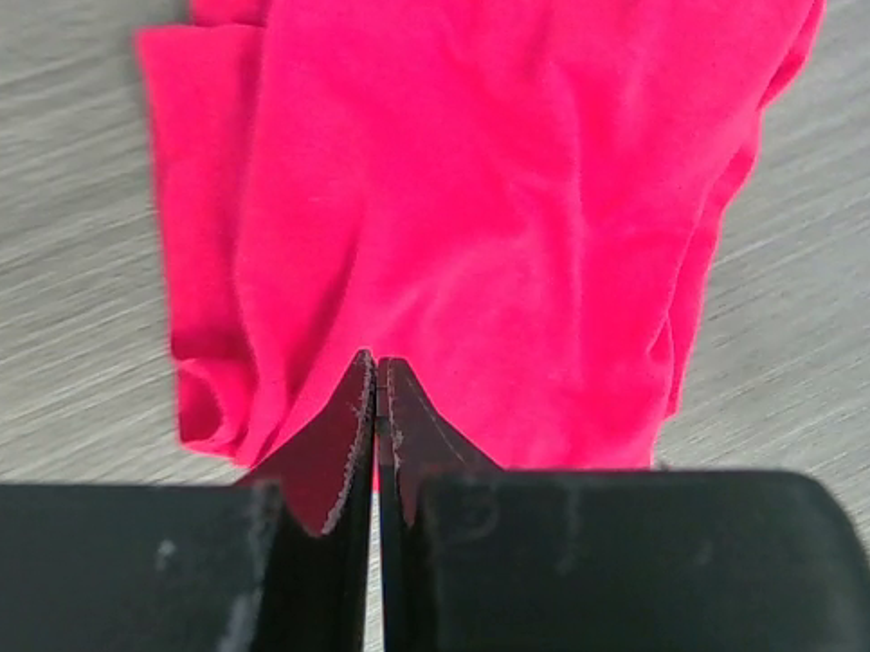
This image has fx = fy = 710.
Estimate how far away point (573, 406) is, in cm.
24.4
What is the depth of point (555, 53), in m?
0.219
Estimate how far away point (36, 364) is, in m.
0.230
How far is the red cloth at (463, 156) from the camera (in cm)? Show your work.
Real size ≈ 20.1 cm
Edge pixels: (154, 152), (754, 160)
Apparent size = √((754 − 154)² + (160 − 152)²) = 600 px
Distance from the camera = focal length × real size ÷ apparent size = 710 × 20.1 ÷ 600 = 23.8 cm
